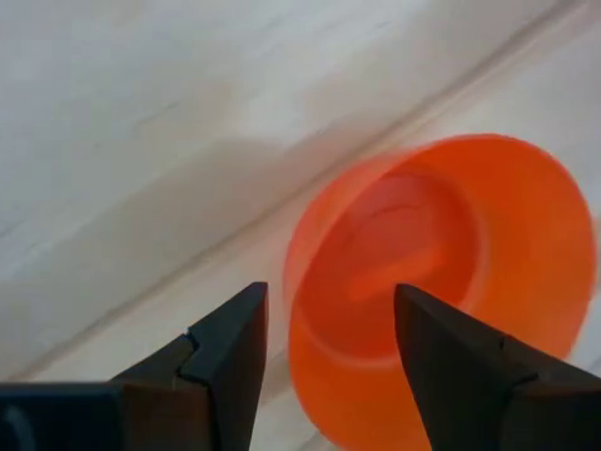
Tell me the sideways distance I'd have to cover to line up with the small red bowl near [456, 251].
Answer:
right 0.06 m
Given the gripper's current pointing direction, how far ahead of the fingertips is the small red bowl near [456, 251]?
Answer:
approximately 0.06 m
